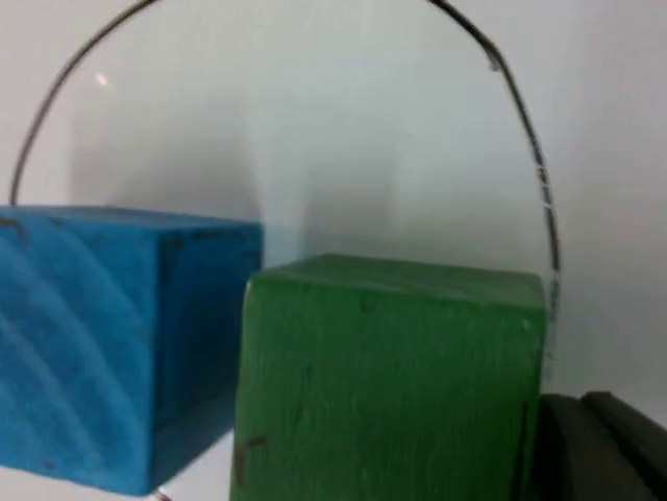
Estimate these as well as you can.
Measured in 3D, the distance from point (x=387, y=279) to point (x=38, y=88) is twelve centimetres.
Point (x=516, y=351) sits ten centimetres from the camera.
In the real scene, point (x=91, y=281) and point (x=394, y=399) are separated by six centimetres, point to point.
